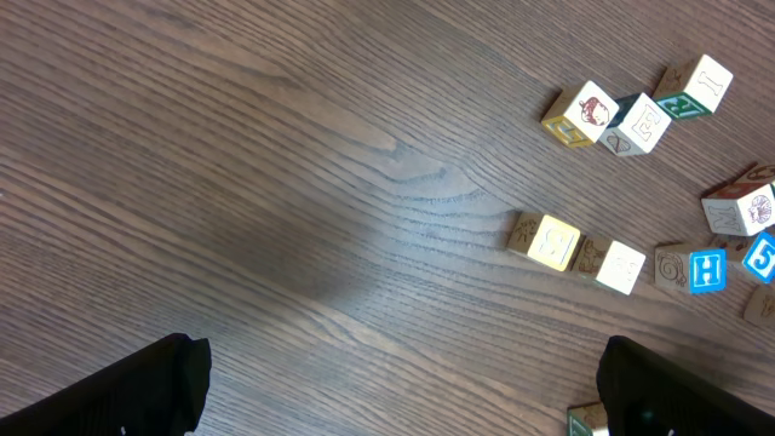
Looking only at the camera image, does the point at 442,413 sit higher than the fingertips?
no
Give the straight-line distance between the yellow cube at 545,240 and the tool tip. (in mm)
197 mm
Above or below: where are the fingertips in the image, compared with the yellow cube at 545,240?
below
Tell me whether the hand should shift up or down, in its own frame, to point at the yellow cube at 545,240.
down
